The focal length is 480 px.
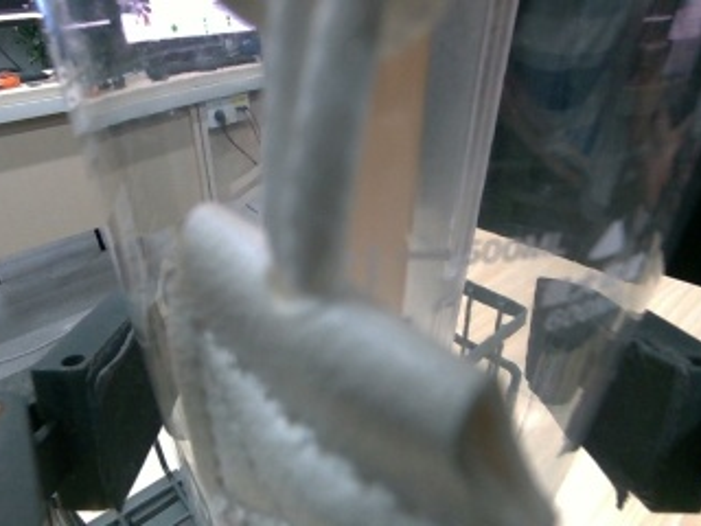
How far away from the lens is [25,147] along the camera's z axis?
48.05 inches

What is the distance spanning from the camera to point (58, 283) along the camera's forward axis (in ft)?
5.91

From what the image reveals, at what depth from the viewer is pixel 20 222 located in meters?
1.29

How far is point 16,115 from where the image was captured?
1162 mm

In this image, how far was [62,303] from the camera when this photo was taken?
5.494ft

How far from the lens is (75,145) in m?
1.30

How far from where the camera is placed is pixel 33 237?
132.4 cm

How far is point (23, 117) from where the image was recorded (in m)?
1.17

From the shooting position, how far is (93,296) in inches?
67.33
